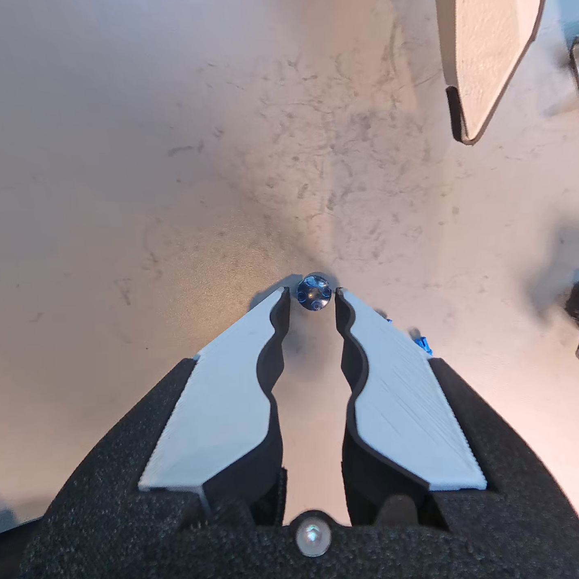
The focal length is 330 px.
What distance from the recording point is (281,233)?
0.509 ft

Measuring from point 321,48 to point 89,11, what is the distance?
94mm

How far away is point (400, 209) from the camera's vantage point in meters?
0.151

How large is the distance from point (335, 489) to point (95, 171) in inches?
7.57

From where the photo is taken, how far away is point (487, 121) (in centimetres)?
9.0

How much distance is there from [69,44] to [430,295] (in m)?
0.186

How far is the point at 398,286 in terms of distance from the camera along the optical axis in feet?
0.504

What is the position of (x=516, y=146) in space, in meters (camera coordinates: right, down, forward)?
(0.102, -0.062, 0.145)

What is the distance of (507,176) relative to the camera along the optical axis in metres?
0.146

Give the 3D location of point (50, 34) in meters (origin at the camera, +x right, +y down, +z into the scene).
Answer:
(-0.094, -0.101, 0.155)

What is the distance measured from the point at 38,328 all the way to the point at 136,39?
0.134m

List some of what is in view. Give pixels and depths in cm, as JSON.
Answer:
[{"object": "bench", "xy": [138, 145], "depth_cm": 15.6}]

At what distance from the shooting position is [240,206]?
156 millimetres

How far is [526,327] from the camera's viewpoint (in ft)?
0.494

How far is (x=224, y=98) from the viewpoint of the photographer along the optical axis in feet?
0.499
